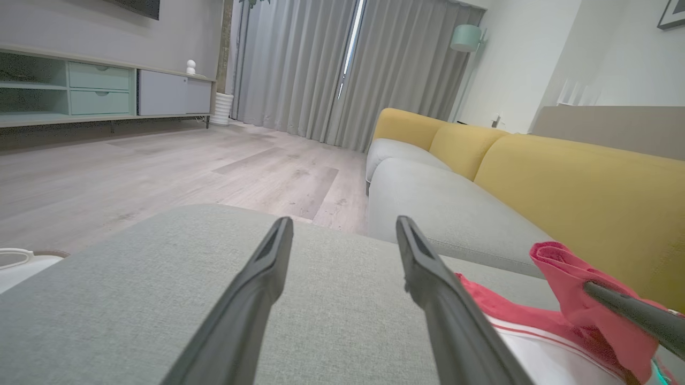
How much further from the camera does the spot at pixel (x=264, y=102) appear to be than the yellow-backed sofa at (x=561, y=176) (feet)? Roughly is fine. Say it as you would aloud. nine feet
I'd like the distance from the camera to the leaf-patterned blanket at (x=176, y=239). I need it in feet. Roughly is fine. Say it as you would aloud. not found
